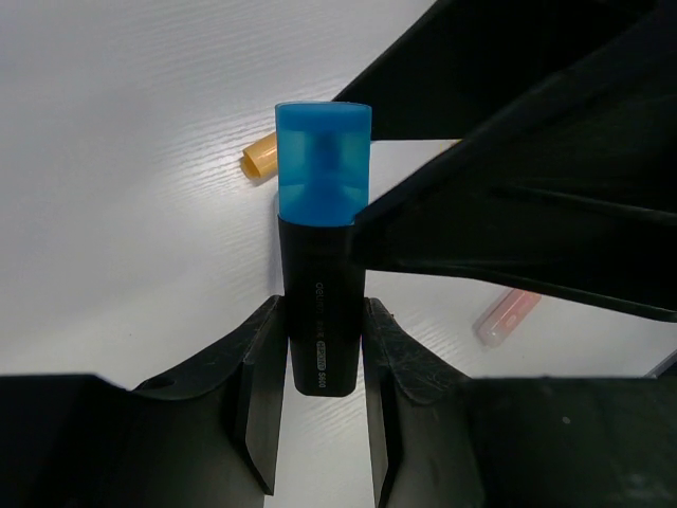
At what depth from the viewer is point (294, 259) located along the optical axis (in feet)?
0.407

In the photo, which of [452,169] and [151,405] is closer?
[151,405]

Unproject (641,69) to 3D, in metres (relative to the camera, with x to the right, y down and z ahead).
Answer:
(0.050, -0.032, 0.069)

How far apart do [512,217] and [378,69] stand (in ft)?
0.259

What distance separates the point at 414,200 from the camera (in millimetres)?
88

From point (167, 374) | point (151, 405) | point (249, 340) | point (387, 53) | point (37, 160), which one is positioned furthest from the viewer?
point (37, 160)

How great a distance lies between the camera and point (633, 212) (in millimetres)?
87

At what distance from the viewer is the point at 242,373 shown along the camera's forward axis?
0.271ft

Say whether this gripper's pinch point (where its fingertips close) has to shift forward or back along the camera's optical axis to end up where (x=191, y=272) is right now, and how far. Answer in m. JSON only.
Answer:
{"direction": "forward", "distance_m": 0.135}

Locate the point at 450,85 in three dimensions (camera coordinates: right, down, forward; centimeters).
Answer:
(3.8, -6.1, 14.5)

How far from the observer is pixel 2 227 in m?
0.249

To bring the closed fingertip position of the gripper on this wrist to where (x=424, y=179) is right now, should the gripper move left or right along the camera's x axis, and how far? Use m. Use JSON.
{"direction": "right", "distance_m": 0.023}

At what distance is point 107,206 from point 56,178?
0.110 ft

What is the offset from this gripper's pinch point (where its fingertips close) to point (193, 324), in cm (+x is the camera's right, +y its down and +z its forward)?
(-9.6, 2.8, 13.3)

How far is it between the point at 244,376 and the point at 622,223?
0.086 m

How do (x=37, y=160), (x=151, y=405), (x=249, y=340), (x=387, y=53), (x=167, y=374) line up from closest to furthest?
(x=151, y=405), (x=167, y=374), (x=249, y=340), (x=387, y=53), (x=37, y=160)

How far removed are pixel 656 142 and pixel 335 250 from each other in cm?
7.8

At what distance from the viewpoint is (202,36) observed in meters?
0.297

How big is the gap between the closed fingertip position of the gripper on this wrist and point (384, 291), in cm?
18.9

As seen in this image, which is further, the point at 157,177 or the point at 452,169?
the point at 157,177

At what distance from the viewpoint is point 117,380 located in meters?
0.265

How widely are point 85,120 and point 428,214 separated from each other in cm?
27.1

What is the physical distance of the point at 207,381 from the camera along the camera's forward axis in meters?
0.075

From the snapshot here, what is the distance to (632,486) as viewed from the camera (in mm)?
29

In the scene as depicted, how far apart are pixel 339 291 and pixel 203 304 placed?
18.3 cm

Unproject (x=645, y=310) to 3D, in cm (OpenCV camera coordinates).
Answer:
(6.9, 1.1, 9.2)

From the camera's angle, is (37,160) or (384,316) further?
(37,160)
